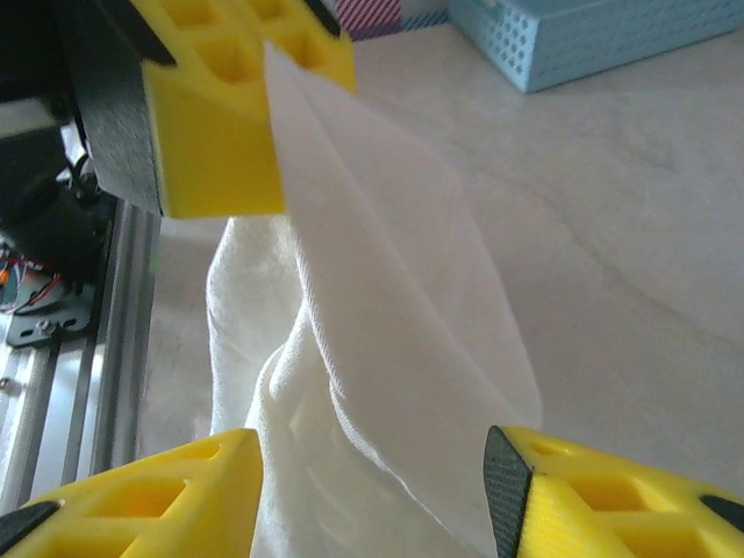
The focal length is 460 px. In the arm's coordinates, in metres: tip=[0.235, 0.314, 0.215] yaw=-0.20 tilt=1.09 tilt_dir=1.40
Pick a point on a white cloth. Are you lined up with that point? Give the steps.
White cloth: pixel (399, 363)
Where the gripper would land if it went straight down: (395, 553)
Error right in the image ≈ 0.006 m
Error up in the image ≈ 0.020 m
Image right, in the arm's axes = (cos(yaw), sin(yaw)) = (cos(-0.20), sin(-0.20)) = (0.980, -0.199)
Image up, in the arm's axes = (-sin(yaw), cos(yaw)) = (0.199, 0.980)
Move = error right × image right + error up × image up = 0.006 × (0.980, -0.199) + 0.020 × (0.199, 0.980) = (0.010, 0.018) m
Target = tip + move = (0.235, 0.314) + (0.010, 0.018) = (0.245, 0.332) m
Length of the move = √(0.010² + 0.018²) = 0.021 m
Lined up (within 0.02 m)? 0.021 ≥ 0.02, so no
